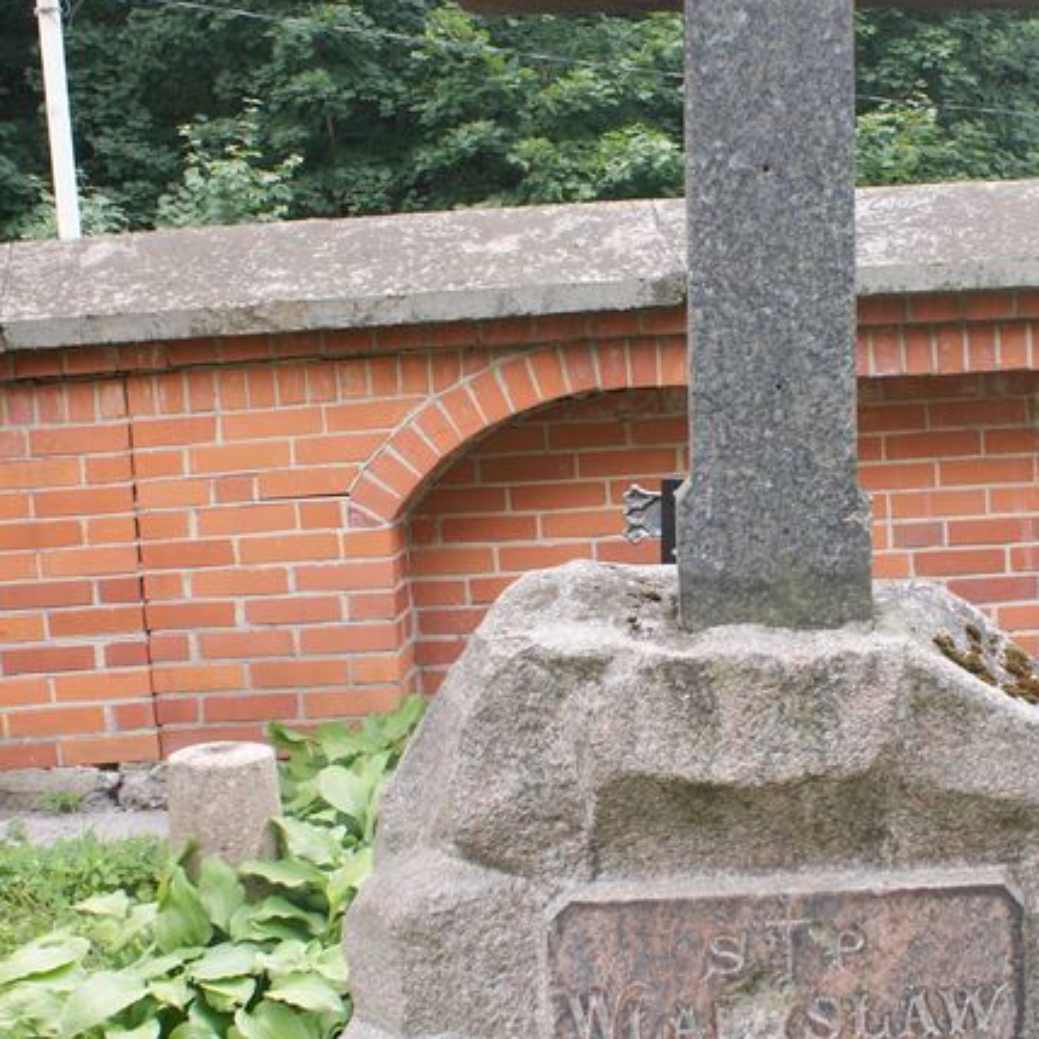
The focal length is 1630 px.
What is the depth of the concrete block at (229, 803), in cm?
351.0
